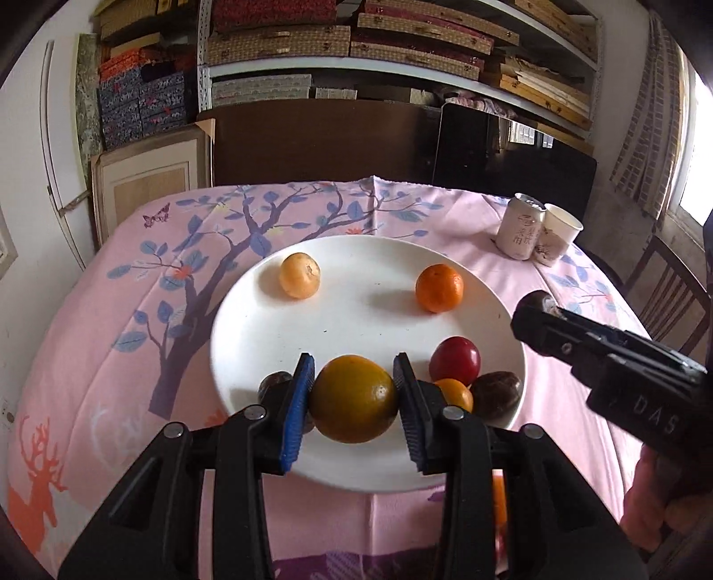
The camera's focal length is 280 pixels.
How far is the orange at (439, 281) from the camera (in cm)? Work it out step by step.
Real size ≈ 4.6 cm
Endpoints: (439, 263), (439, 313)
Size in the image = 313 − 263 = 50 px
Distance from the camera = focal length × real size / size in the image = 280 × 4.6 / 50 = 25.8 cm
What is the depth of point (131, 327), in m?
0.214
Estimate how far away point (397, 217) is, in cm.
40.6
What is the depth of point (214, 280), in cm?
27.7
